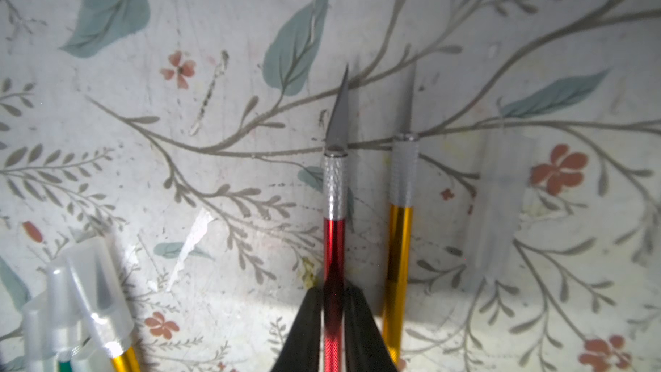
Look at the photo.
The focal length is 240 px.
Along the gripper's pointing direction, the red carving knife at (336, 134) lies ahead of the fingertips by 1.2 centimetres.
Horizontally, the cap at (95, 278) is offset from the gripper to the left.
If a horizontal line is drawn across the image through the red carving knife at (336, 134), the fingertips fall below it.
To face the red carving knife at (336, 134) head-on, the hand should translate 0.1 centimetres left and 6.0 centimetres up.
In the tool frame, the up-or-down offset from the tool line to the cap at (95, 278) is 1.0 centimetres up.
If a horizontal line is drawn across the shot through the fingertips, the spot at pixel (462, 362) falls below it.
